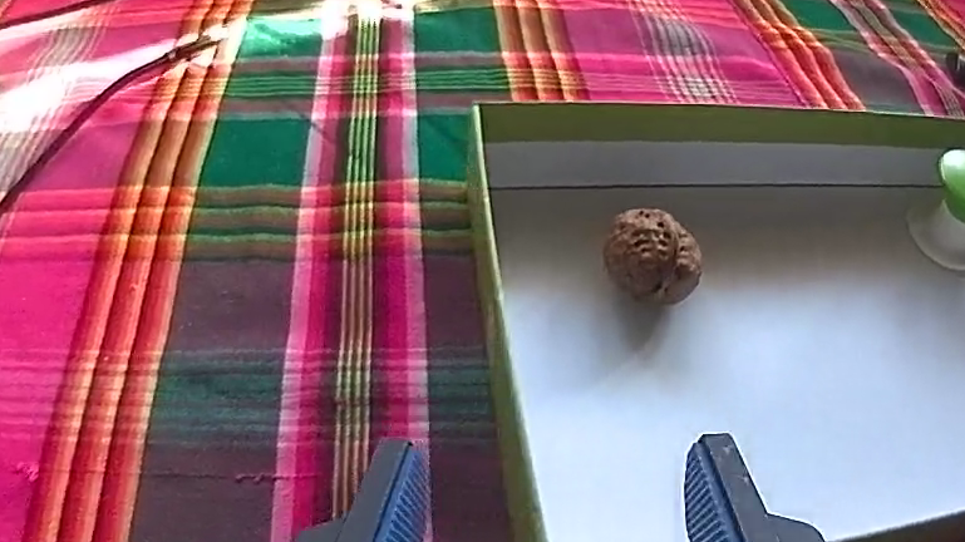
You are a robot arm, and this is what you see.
Which side of the walnut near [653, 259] do I nudge, right or left, so it ends up closer to the middle of the image? Right
Is the strip of image to the left of the walnut wider than the strip to its right? Yes
